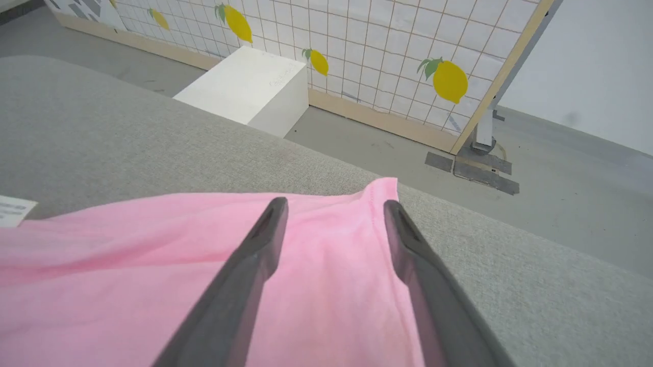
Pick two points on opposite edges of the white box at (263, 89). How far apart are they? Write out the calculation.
Real size ≈ 29.4 cm
Edge pixels: (208, 70), (308, 106)
Apparent size = √((308 - 208)² + (106 - 70)²) = 106 px
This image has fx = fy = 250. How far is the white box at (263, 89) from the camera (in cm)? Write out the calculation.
Depth = focal length · real size / apparent size = 250 · 29.4 / 106 = 69.3 cm
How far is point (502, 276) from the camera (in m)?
0.17
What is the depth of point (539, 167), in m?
0.71
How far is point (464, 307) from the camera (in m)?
0.06
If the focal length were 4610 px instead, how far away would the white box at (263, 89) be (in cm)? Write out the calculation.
Depth = focal length · real size / apparent size = 4610 · 29.4 / 106 = 1278.6 cm
